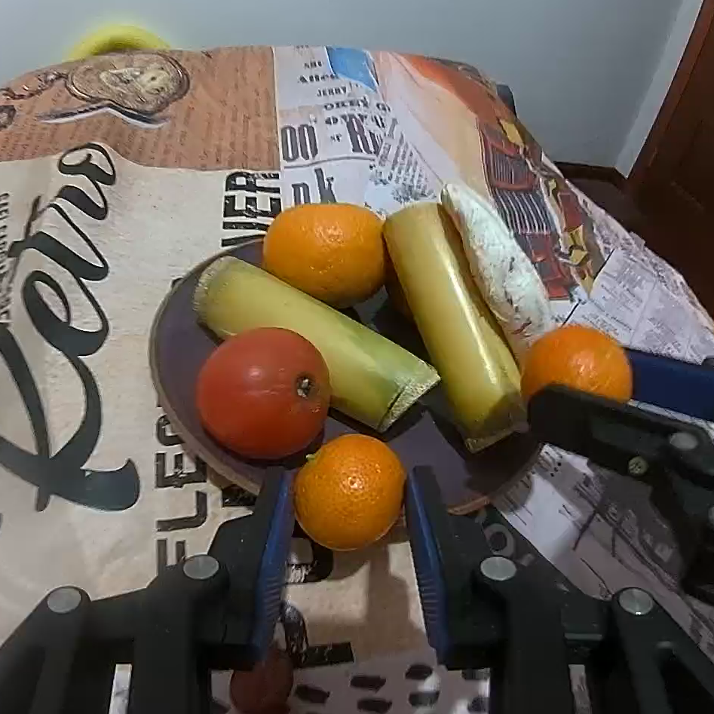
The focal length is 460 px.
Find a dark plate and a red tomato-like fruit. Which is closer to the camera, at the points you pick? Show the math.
Dark plate: at (424, 436), depth: about 20.3 cm
Red tomato-like fruit: at (265, 384), depth: about 14.9 cm
Compare the depths: 14.9 < 20.3
Closer to the camera: red tomato-like fruit
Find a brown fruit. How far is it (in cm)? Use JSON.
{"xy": [261, 691], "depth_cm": 12.0}
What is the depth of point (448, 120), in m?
0.40
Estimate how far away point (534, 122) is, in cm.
151.3
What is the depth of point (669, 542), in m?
0.19
